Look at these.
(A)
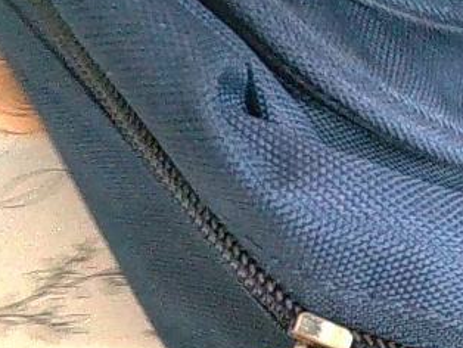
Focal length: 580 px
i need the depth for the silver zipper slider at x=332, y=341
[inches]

Looks like 2.7 inches.

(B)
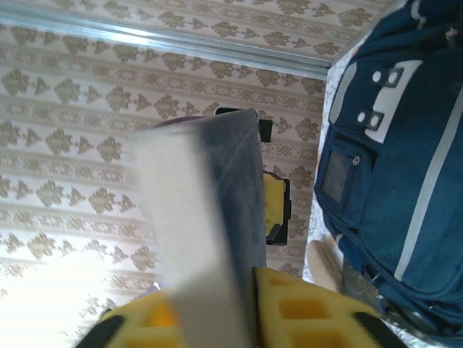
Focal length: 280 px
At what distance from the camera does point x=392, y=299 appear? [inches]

Roughly 13.5 inches.

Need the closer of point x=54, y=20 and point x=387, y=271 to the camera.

The nearer one is point x=387, y=271.

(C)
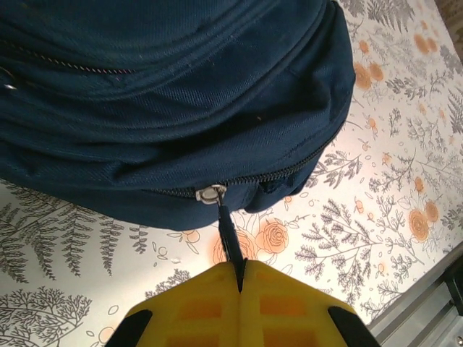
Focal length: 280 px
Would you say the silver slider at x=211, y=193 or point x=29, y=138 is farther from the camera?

The silver slider at x=211, y=193 is the more distant one.

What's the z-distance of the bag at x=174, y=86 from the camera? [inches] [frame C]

It's roughly 4.6 inches from the lens.

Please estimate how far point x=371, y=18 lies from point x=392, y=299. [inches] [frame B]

21.9 inches or so.

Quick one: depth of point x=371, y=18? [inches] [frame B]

23.5 inches.

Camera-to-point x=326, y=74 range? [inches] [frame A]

Roughly 3.3 inches from the viewpoint.

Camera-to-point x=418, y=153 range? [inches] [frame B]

About 11.4 inches from the camera.

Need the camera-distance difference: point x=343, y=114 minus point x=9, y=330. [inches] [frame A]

Close to -3.3 inches.

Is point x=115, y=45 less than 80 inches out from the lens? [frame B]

Yes.

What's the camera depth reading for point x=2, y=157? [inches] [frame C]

Roughly 4.5 inches from the viewpoint.

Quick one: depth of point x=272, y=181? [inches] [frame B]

8.5 inches from the camera.

